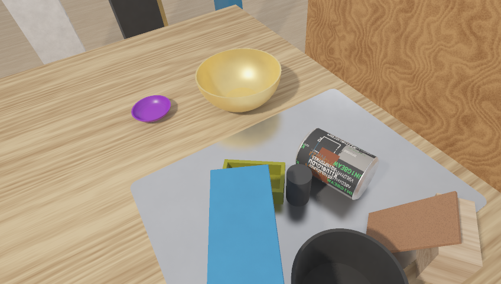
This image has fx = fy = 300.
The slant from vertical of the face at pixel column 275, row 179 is 90°.
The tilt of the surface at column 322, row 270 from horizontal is 0°.
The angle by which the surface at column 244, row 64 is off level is 62°.
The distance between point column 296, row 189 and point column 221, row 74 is 36 cm.
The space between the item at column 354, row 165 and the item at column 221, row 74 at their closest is 13 cm.
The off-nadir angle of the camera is 43°.
